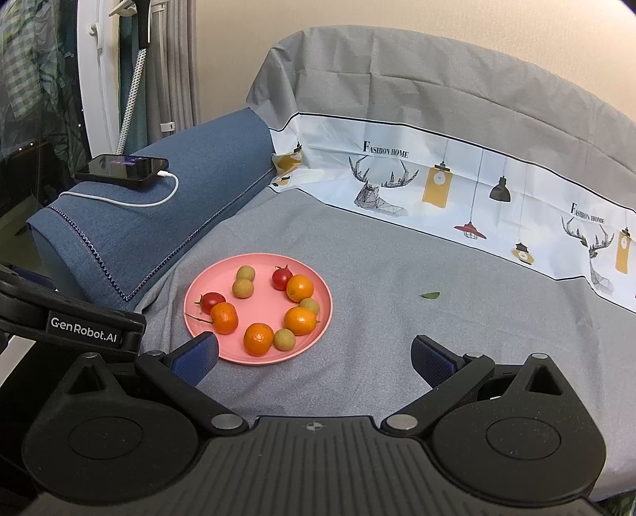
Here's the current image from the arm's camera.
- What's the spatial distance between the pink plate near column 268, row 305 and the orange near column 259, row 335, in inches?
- About 3.1 inches.
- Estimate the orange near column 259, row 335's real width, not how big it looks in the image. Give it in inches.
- About 1.3 inches.
